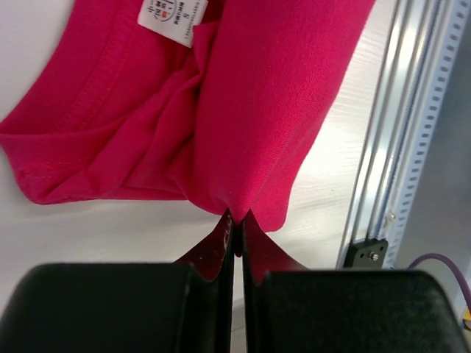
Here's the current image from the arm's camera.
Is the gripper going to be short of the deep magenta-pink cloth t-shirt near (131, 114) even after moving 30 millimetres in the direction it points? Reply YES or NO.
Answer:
YES
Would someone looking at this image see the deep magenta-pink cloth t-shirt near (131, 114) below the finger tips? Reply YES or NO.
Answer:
NO
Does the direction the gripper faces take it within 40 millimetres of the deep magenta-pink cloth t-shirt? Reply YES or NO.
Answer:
NO
